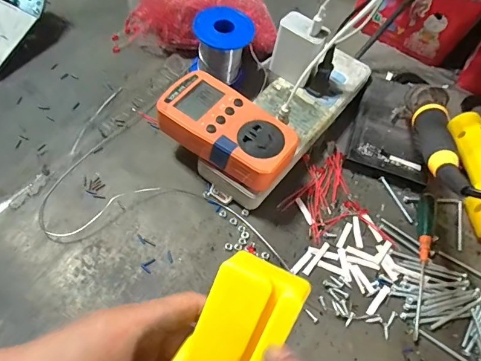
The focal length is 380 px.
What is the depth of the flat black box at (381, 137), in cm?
42.4
